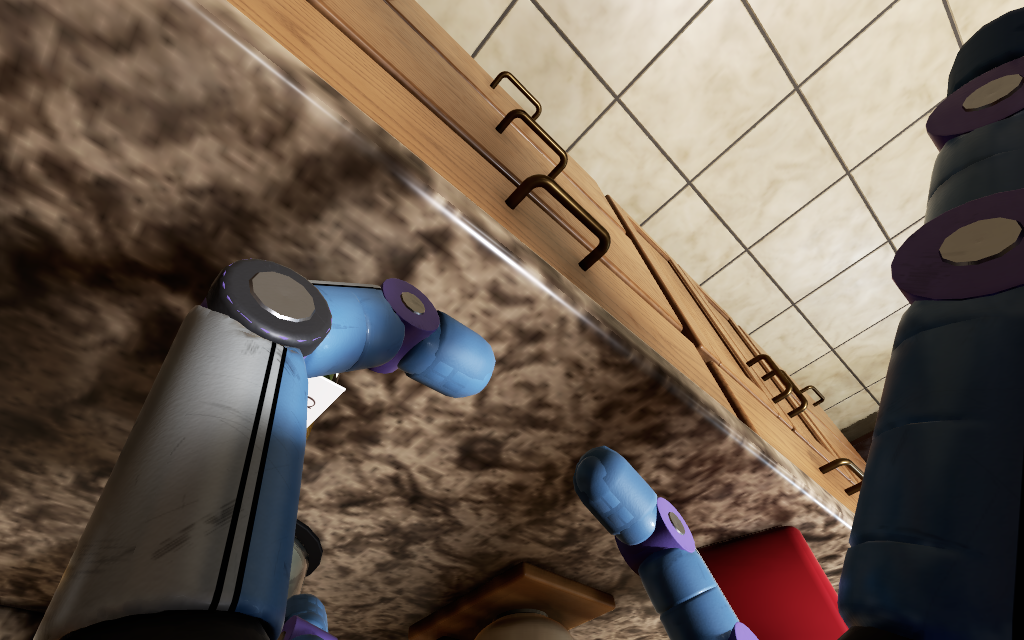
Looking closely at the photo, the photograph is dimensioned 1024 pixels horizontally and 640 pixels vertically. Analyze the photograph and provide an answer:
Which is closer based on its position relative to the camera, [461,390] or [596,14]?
[461,390]

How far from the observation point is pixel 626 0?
94.0cm

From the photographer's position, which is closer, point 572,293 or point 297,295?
point 297,295

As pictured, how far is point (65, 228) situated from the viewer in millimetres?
225

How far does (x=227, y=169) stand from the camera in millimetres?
213

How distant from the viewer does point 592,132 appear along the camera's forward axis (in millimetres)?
1096

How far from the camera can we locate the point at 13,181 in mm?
210

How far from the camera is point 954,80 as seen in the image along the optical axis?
3.75 inches

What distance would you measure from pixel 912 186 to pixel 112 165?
5.494 feet

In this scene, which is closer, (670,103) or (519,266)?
(519,266)

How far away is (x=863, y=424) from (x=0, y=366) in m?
2.421

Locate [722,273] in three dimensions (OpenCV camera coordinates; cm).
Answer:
(64.2, -14.2, 136.9)

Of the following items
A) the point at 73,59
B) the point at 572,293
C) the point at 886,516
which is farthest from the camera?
the point at 572,293

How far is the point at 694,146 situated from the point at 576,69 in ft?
1.182

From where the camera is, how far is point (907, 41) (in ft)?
3.347

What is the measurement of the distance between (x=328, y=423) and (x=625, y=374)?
8.45 inches

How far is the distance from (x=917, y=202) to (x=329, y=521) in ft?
5.411

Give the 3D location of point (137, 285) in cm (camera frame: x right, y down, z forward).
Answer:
(-20.6, -1.9, 24.7)

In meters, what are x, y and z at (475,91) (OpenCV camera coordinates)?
(-0.051, -0.318, 0.625)

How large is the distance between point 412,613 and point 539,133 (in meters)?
0.595

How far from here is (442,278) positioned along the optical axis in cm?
25.7

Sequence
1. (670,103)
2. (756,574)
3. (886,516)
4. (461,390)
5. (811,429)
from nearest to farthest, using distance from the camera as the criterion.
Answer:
(886,516) → (461,390) → (756,574) → (811,429) → (670,103)

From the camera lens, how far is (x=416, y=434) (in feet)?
1.105
